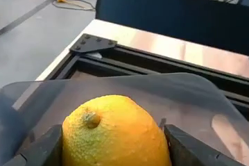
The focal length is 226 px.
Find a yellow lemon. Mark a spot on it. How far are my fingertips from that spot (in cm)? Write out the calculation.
Where the fingertips would meet: at (113, 137), depth ≈ 11.0 cm
Yellow lemon: at (116, 153), depth ≈ 8.2 cm
Ahead = object depth − fingertip depth = 8.2 − 11.0 = -2.8 cm
Right of the fingertips ≈ -0.2 cm
Down from the fingertips ≈ 0.1 cm
Straight-line distance = √(ahead² + right² + down²) = √((-2.8)² + (-0.2)² + 0.1²) = 2.8 cm
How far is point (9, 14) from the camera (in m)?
2.484
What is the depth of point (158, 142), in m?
0.088
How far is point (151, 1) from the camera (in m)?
1.097
